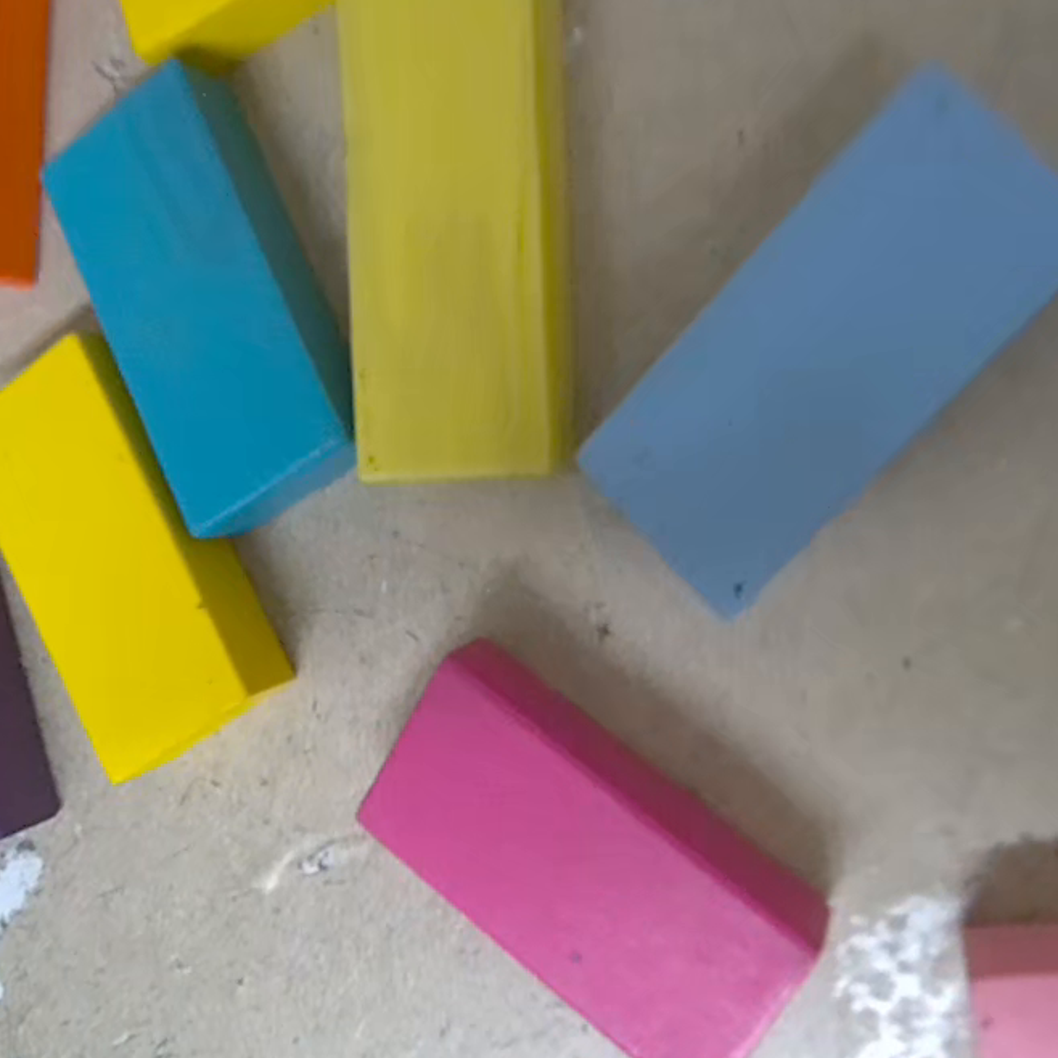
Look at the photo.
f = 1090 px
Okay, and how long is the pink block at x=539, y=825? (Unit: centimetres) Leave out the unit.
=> 5.9
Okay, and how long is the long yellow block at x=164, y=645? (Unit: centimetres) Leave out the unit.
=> 6.1
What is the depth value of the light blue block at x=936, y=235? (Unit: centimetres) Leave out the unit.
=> 12.6
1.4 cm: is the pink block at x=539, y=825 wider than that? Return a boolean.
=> True
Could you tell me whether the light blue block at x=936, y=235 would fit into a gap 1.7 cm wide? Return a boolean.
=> False
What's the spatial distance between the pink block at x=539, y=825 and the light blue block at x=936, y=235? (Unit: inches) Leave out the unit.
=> 3.3
